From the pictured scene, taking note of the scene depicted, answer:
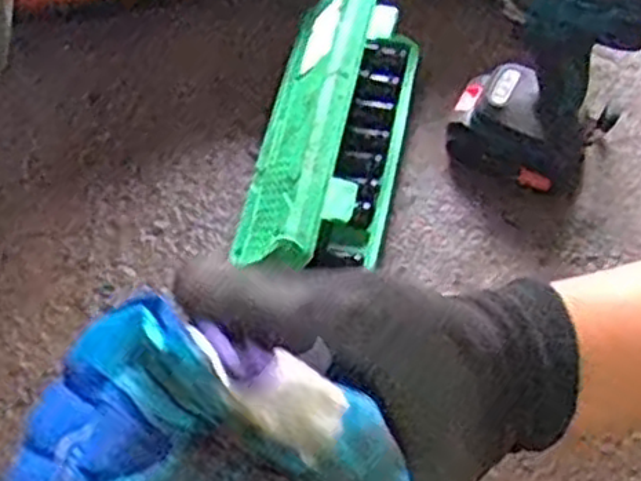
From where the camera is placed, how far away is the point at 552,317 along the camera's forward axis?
31.3 cm

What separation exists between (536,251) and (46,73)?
468 mm

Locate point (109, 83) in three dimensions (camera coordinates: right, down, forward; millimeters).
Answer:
(-193, -145, 835)

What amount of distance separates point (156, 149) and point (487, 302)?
548 mm

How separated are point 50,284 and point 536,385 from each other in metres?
0.53

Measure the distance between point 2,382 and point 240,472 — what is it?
0.49 metres

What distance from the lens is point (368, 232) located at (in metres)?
0.72

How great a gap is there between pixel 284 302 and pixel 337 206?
384 mm

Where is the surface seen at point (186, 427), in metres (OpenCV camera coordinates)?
(-0.039, 0.055, 0.264)

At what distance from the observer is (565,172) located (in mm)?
736

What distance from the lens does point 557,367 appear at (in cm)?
30.4

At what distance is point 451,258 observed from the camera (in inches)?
28.55

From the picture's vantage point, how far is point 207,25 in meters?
0.84

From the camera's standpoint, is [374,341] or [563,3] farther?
[563,3]

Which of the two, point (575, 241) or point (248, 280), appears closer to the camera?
point (248, 280)

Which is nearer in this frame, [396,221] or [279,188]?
[279,188]

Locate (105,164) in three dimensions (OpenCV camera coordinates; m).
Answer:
(-0.188, -0.067, 0.799)

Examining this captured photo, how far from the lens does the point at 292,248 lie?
0.63 metres

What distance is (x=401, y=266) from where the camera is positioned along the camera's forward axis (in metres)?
0.72

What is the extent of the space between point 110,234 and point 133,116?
0.12 meters

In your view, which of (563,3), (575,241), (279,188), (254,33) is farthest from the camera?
(254,33)

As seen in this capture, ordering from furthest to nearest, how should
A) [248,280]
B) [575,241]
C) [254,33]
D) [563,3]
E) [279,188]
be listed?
[254,33], [575,241], [279,188], [563,3], [248,280]

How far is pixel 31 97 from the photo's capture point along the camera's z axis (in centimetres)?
81.5
